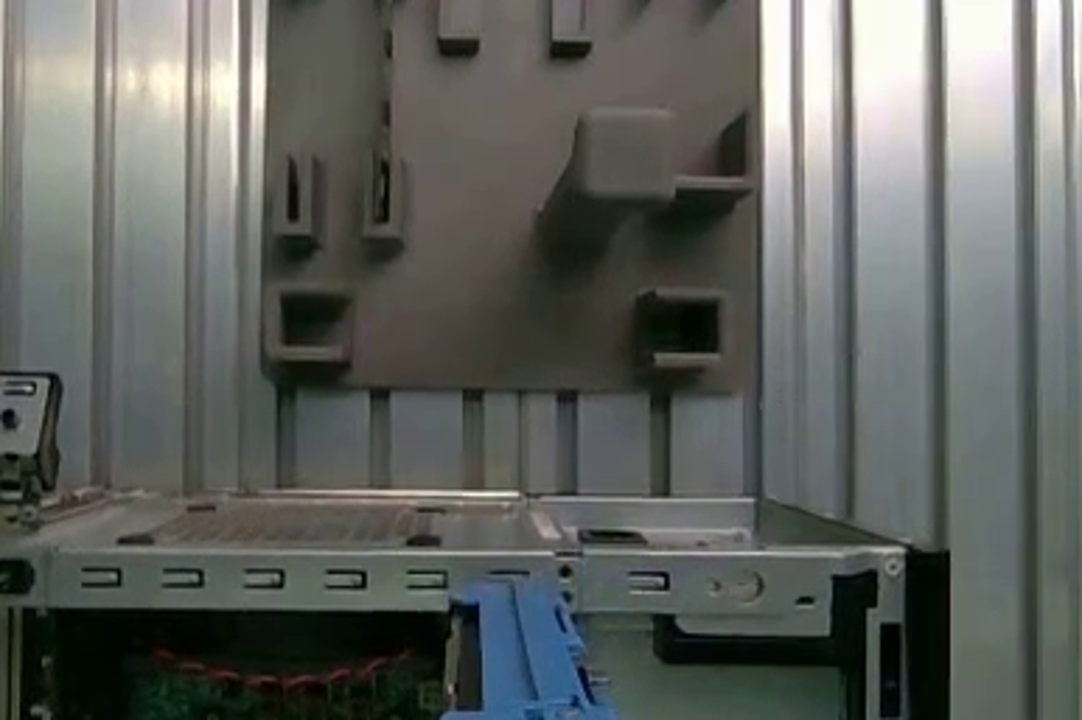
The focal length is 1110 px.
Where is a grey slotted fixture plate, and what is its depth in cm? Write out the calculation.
Location: (570, 68)
Edge pixels: (267, 133), (755, 133)
Apparent size = 755 - 267 = 488 px
Actual size ≈ 20.0 cm
Distance from the camera = focal length × actual size / apparent size = 1110 × 20.0 / 488 = 45.5 cm
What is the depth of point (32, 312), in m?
0.470
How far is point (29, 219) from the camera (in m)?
0.471
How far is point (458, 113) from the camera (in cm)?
46.4
